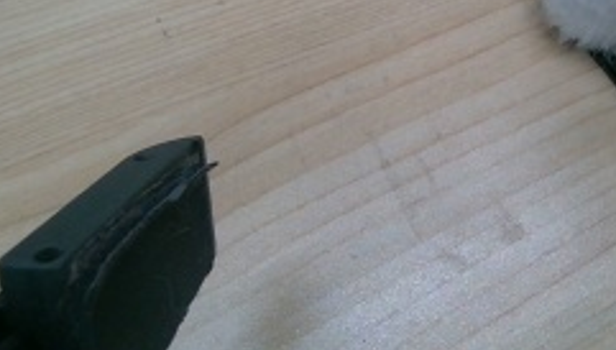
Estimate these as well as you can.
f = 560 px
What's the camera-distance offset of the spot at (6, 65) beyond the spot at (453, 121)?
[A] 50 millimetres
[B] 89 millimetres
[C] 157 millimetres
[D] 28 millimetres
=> D
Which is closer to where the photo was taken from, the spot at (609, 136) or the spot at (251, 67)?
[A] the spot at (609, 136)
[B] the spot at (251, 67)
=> A
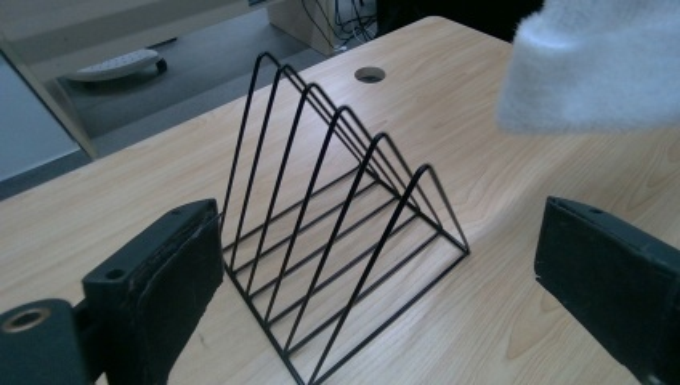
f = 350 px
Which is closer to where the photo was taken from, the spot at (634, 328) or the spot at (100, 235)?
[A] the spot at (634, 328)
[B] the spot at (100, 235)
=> A
